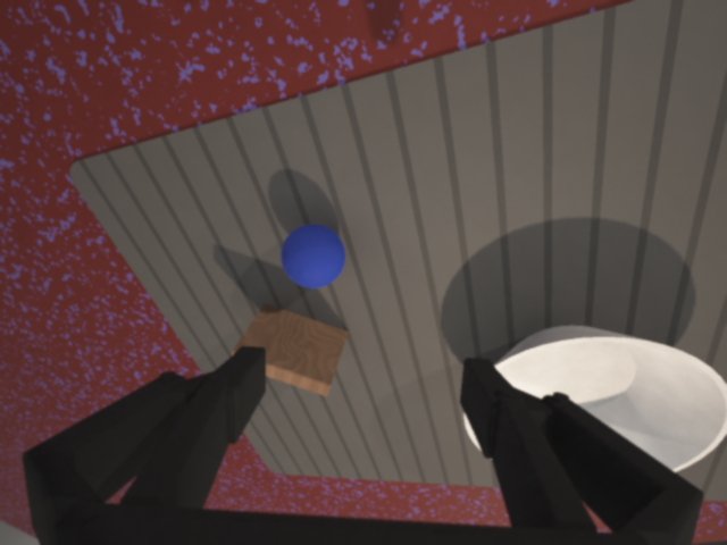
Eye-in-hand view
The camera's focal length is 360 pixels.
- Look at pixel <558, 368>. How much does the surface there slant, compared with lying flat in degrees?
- Approx. 0 degrees
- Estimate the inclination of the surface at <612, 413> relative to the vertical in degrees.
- Approx. 36 degrees
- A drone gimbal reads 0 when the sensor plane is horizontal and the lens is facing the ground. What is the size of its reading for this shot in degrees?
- Approx. 35 degrees
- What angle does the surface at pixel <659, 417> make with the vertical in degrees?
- Approx. 35 degrees
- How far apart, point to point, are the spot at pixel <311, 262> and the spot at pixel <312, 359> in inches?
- Approx. 3 inches
